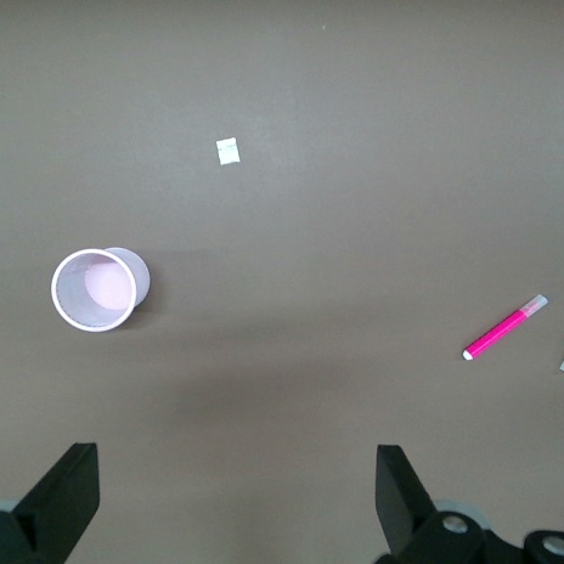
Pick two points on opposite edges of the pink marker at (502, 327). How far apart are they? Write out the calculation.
Actual size ≈ 13.5 cm
Edge pixels: (464, 358), (543, 297)
Size in pixels = √((543 − 464)² + (358 − 297)²) = 100 px
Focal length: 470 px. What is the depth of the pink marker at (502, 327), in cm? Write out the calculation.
Depth = focal length × actual size ÷ size in pixels = 470 × 13.5 ÷ 100 = 63.5 cm
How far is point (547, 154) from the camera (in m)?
0.61
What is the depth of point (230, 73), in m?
0.57
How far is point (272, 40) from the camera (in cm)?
57.0
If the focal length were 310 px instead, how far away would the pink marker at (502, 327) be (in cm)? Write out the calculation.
Depth = focal length × actual size ÷ size in pixels = 310 × 13.5 ÷ 100 = 41.9 cm
